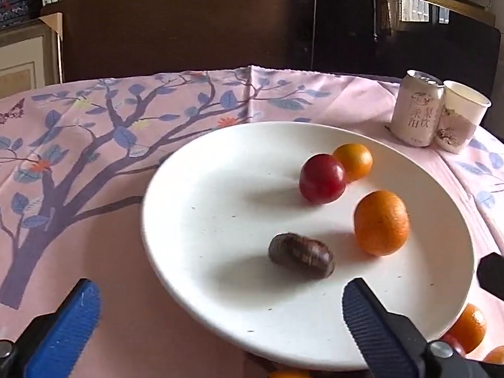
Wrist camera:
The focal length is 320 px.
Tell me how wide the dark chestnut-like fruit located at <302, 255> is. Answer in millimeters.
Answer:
Close to 24 mm.
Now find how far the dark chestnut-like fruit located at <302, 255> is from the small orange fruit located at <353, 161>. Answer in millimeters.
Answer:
About 127 mm, straight-line.
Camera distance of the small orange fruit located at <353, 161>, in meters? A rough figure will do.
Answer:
Looks like 0.28 m.
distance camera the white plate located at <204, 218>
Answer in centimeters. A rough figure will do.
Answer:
That's 25 cm.
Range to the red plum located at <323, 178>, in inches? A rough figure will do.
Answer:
It's roughly 10 in from the lens.
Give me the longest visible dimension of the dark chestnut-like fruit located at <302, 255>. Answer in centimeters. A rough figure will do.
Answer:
Best guess, 4 cm.
